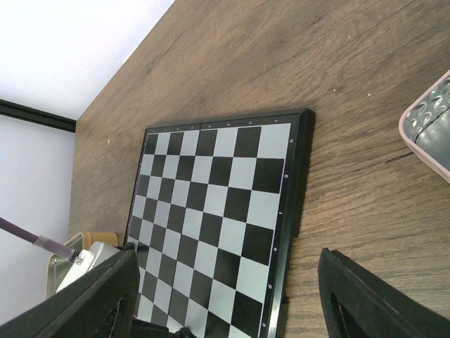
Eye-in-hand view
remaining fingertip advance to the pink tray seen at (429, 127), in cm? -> 10.8cm
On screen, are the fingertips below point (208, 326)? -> No
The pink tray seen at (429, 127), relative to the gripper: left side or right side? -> Right
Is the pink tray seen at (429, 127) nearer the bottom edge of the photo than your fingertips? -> No
